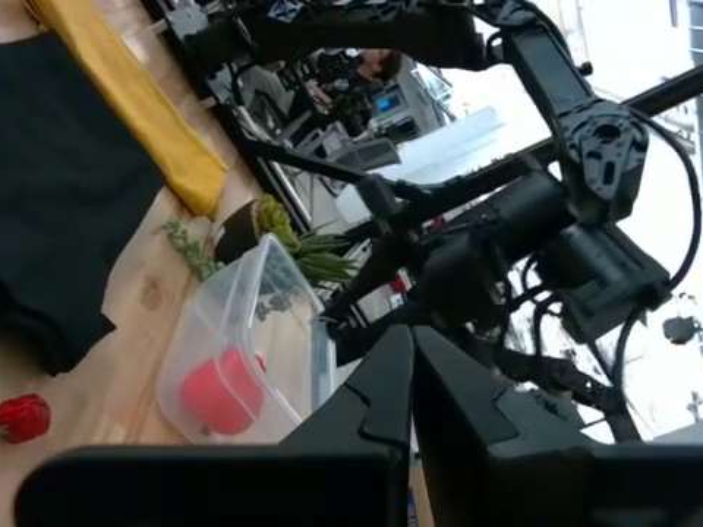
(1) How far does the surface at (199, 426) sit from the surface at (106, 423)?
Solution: 62 millimetres.
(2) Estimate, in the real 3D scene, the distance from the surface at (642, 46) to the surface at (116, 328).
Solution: 3819 millimetres.
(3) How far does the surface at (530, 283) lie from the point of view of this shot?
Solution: 370 millimetres.
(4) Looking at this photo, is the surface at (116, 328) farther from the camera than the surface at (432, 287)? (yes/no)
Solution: No.
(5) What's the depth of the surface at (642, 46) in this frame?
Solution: 3098 millimetres.
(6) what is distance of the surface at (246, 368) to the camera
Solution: 292 millimetres.
